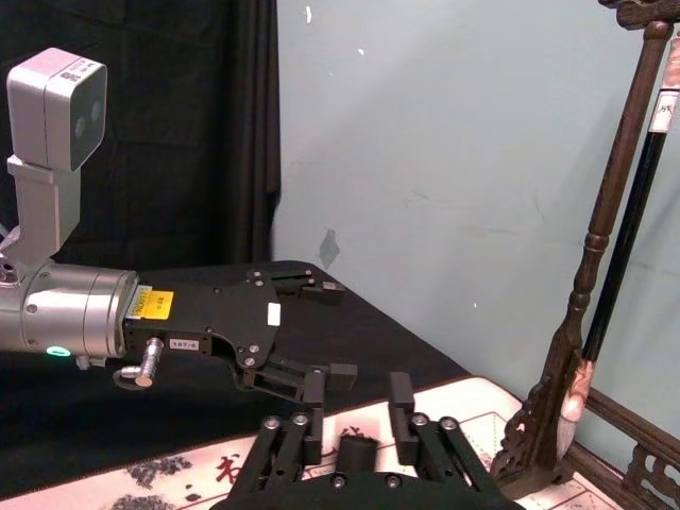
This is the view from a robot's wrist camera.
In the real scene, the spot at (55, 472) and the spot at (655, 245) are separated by 19.0 in, point to point.
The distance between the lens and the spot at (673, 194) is 12.3 in.
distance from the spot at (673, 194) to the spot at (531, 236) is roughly 4.8 in
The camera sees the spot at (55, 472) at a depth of 11.8 in.
